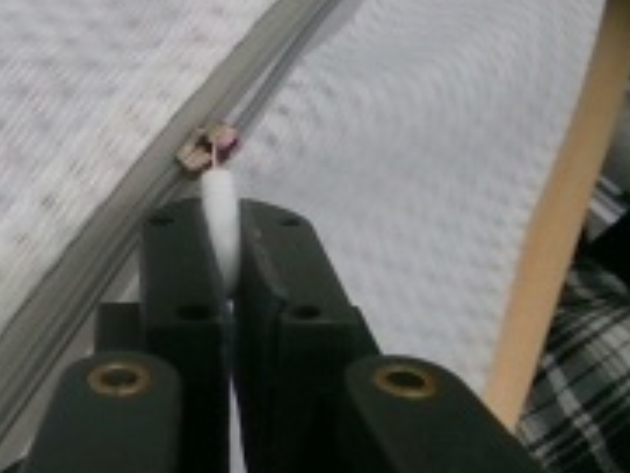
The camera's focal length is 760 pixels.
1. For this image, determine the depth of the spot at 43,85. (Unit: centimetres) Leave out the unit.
16.4
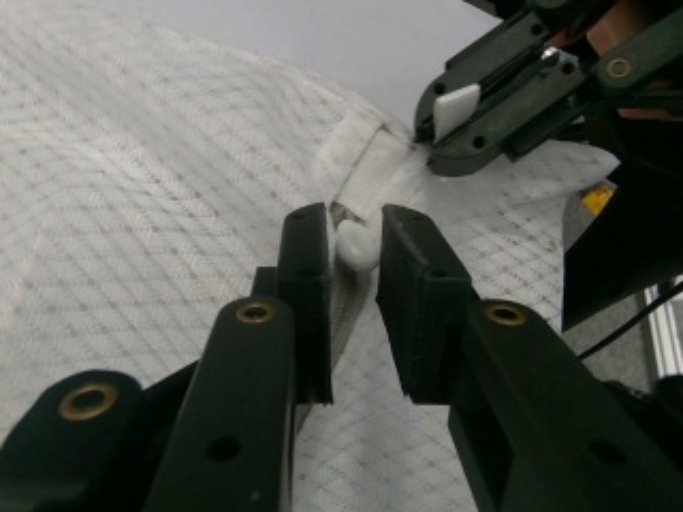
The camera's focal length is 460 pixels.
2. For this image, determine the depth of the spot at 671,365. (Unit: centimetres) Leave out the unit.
91.7
